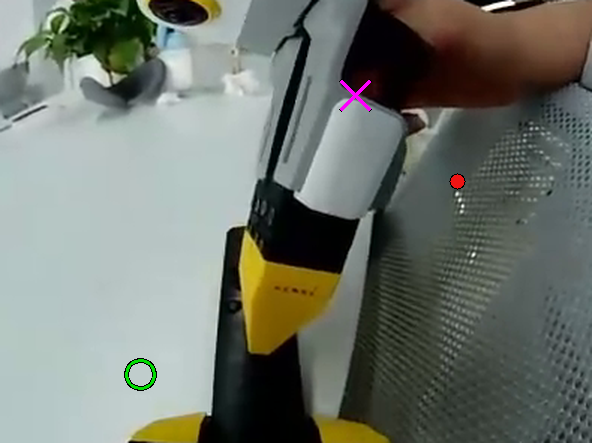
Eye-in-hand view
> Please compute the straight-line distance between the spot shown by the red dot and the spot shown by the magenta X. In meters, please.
0.125
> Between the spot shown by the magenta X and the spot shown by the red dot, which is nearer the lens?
spot shown by the magenta X
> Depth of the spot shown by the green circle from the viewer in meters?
0.126
